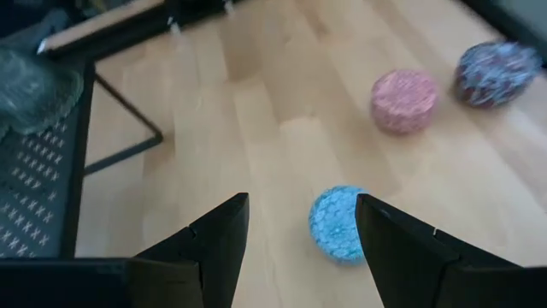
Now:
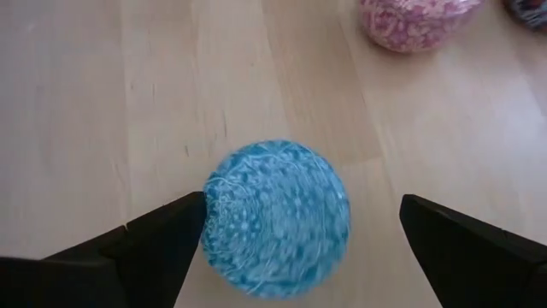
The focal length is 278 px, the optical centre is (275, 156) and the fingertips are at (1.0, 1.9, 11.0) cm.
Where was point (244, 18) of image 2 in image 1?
[309, 128]
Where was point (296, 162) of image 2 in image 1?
[352, 195]
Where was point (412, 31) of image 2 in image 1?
[402, 123]
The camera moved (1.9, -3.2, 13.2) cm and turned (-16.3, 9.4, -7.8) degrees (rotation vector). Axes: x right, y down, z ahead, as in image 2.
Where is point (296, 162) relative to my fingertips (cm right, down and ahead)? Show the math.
Match in image 1: (352, 195)
Lens distortion: small
Without the rotation = (352, 195) rotated by (16.3, -9.4, 7.8) degrees = (304, 122)
Shift in y = 122 - 162 = -40 px
Pixels from centre = 122 - 156 = -34 px
Depth = (focal length * move down - pixels from centre * move ahead) / shift = (278 * (-3.2) - (-34) * 13.2) / (-40) = (-889.6 - (-448.8)) / (-40) = -440.8 / (-40) = 11.0 cm
Right of the camera = (x - centre x) * depth / focal length = (296 - 275) * 11.0 / 278 = 0.8 cm
Down from the camera = (y - centre y) * depth / focal length = (162 - 156) * 11.0 / 278 = 0.2 cm
From the fingertips = (right, down, depth) - fingertips = (0.8, 0.2, 11.0) - (1.0, 1.9, 11.0) = (-0.2, -1.7, 0.0) cm
Between the fingers? maybe
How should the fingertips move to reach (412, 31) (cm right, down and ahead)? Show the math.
Match in image 1: (402, 123)
Lens distortion: small
Without the rotation = (402, 123) rotated by (16.3, -9.4, 7.8) degrees = (365, 58)
Shift in x = 365 - 412 = -47 px
Pixels from centre = 365 - 275 = 90 px
Depth = (focal length * move right - pixels from centre * move ahead) / shift = (278 * 1.9 - 90 * 13.2) / (-47) = (528.2 - 1188) / (-47) = -659.8 / (-47) = 14.0 cm
Right of the camera ≈ 7.0 cm
Down from the camera ≈ -6.5 cm
From the fingertips = (right, down, depth) - fingertips = (7.0, -6.5, 14.0) - (1.0, 1.9, 11.0) = (6.0, -8.4, 3.0) cm
Between the fingers? no
